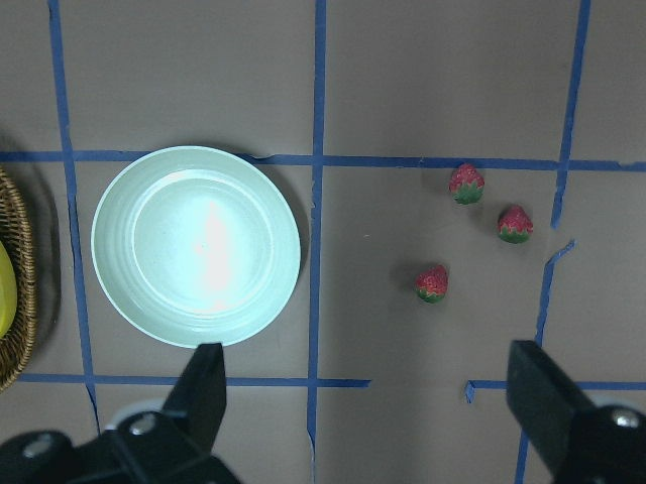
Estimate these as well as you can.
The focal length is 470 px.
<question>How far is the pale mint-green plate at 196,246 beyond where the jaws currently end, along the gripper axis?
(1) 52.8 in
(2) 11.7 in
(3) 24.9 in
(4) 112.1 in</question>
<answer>2</answer>
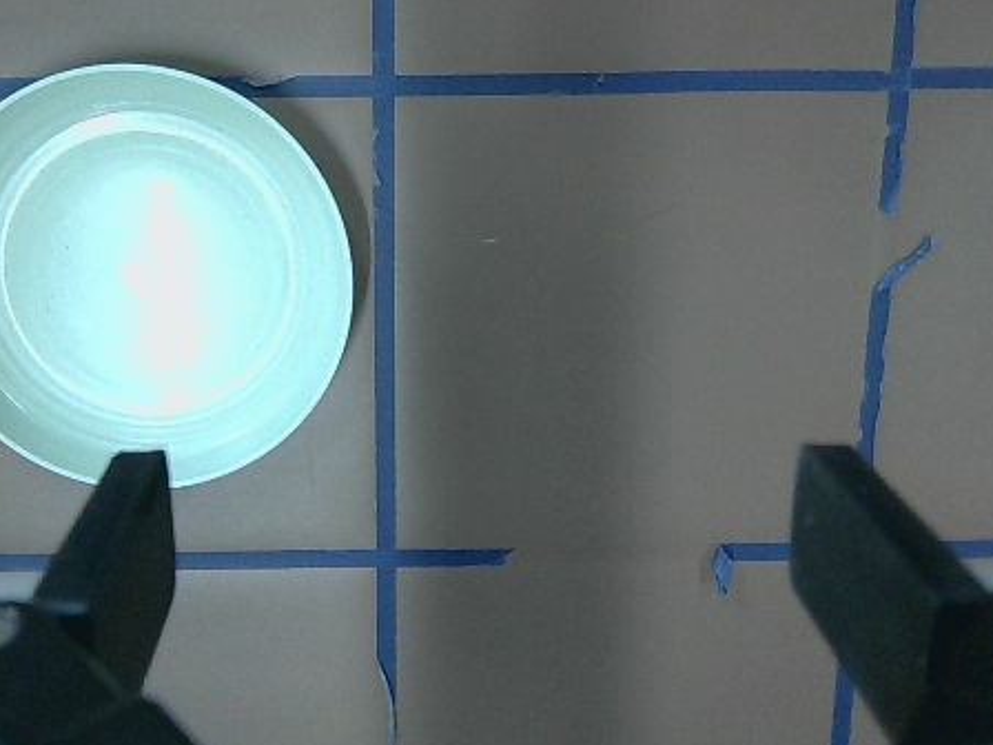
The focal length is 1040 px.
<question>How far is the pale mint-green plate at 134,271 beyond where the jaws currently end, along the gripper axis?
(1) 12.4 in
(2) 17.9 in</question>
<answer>1</answer>
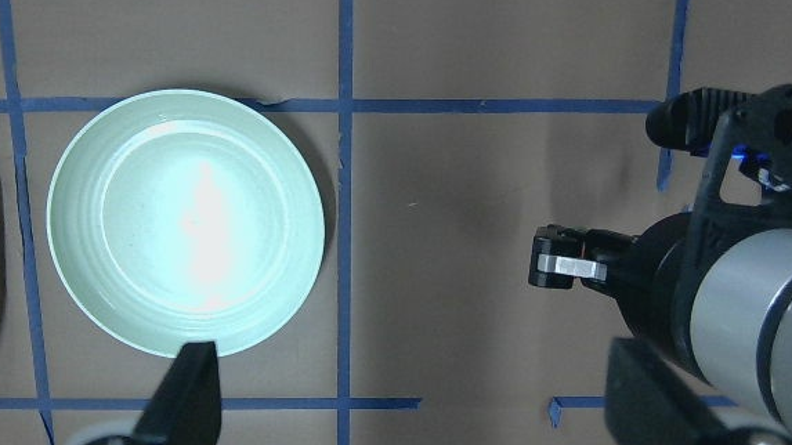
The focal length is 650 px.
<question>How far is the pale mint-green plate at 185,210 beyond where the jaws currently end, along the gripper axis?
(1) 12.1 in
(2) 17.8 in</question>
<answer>1</answer>
